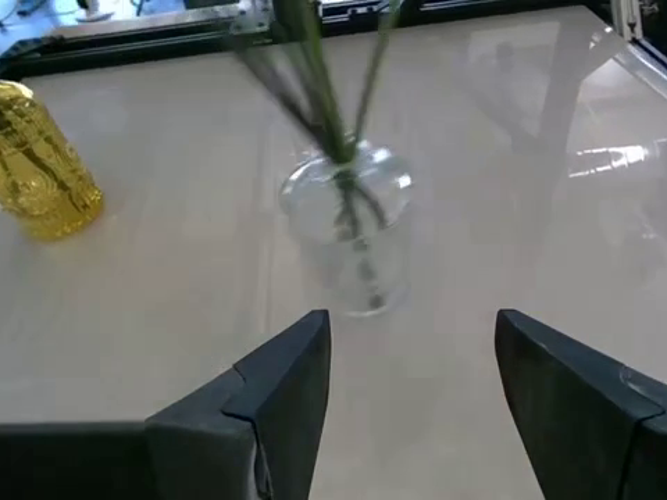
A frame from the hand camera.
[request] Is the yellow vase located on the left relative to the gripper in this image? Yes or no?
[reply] yes
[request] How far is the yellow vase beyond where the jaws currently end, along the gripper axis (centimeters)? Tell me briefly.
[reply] The gripper's remaining advance to be level with the yellow vase is 21.1cm.
